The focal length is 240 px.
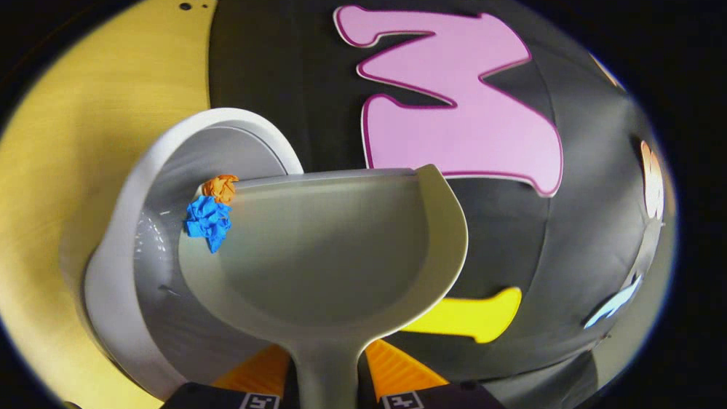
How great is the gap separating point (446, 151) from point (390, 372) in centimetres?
31.8

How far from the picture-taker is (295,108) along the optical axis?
358mm

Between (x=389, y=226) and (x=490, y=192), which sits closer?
(x=389, y=226)

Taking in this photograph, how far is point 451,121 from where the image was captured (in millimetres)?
311

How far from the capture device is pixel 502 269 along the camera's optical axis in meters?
0.344

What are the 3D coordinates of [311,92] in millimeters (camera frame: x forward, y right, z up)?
(344, -77, 216)

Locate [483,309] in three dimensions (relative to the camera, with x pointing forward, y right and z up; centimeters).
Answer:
(35.8, 23.9, -21.2)

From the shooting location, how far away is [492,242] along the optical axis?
0.339m

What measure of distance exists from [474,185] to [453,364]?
0.452 metres

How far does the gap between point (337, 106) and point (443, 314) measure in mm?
446

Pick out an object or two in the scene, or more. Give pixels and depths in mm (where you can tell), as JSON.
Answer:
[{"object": "white garbage bin", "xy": [156, 274]}, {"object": "orange paper ball", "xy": [220, 187]}, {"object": "pale dustpan", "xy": [326, 257], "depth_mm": 165}, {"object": "blue paper ball", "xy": [207, 220]}]

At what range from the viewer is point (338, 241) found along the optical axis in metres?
0.172

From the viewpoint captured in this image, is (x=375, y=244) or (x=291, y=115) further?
(x=291, y=115)

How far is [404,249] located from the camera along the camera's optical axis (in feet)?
0.564

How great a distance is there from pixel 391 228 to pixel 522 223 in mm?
288

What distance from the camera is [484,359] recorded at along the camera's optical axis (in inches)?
15.07

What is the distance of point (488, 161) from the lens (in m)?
0.315
